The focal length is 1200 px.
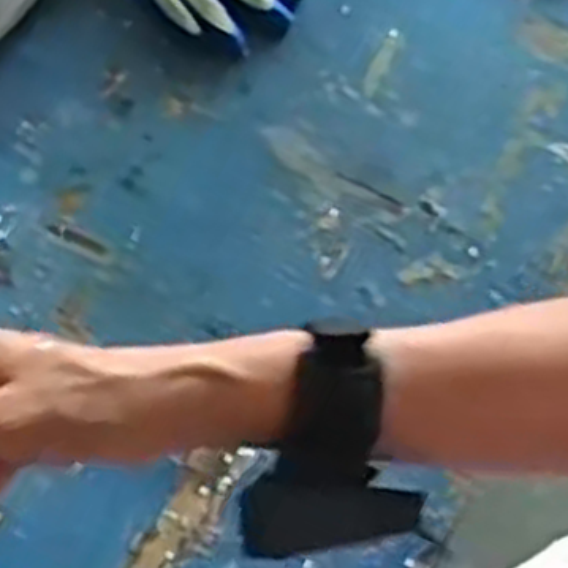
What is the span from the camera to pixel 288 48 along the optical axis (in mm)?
849

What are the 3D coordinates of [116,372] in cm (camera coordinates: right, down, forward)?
(-6.4, 3.4, 45.3)

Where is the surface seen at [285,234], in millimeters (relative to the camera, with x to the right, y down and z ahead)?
(1, -33, 804)

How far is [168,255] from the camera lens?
794mm

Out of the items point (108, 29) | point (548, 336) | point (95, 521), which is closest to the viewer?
point (548, 336)

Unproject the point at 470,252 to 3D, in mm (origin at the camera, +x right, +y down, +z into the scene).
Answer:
(124, -21, 813)

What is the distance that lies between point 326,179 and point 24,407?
1.366 ft

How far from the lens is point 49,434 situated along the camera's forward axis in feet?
1.46

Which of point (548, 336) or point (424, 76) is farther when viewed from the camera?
point (424, 76)

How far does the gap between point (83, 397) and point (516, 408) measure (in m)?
0.16

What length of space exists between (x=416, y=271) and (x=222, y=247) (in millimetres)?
131

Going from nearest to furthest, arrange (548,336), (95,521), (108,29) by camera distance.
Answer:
1. (548,336)
2. (95,521)
3. (108,29)

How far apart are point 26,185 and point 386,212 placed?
0.25m

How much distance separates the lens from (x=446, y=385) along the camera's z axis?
462 millimetres

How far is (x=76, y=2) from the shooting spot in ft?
2.81

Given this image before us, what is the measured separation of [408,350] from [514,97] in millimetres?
436

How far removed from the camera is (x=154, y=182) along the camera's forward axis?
2.677ft

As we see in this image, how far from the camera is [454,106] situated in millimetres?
850

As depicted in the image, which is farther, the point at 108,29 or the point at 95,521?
the point at 108,29

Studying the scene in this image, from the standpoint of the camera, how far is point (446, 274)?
0.81 meters

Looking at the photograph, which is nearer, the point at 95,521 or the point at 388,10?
the point at 95,521

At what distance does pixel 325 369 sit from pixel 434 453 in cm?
5.6

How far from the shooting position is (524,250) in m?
0.81
